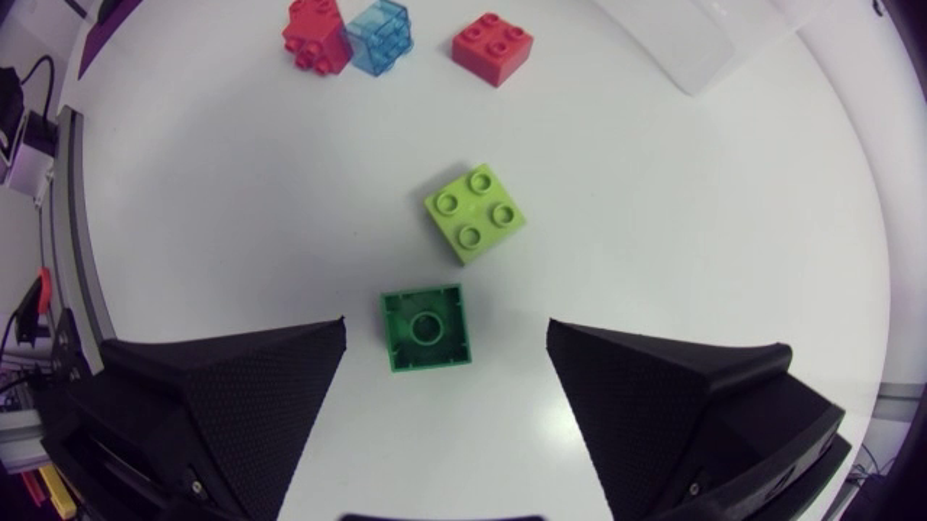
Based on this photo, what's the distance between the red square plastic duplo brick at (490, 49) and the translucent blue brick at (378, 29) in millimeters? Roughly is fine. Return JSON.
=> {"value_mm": 56}
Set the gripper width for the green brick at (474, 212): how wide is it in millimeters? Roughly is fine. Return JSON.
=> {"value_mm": 31}
